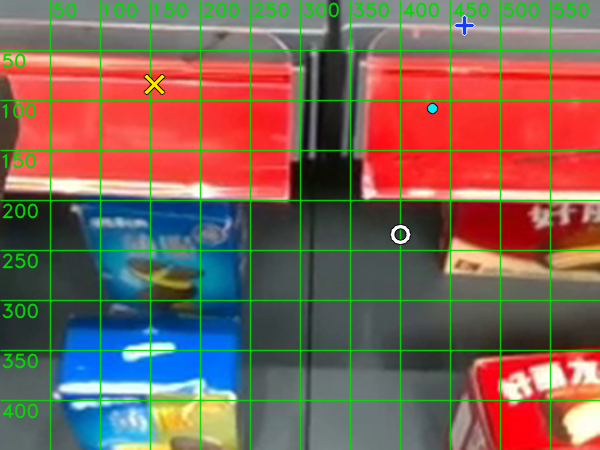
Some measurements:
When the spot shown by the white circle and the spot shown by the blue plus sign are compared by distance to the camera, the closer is the spot shown by the blue plus sign.
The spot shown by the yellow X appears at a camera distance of 235 millimeters.
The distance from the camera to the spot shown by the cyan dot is 238 millimeters.
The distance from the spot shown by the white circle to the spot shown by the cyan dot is 408 millimeters.
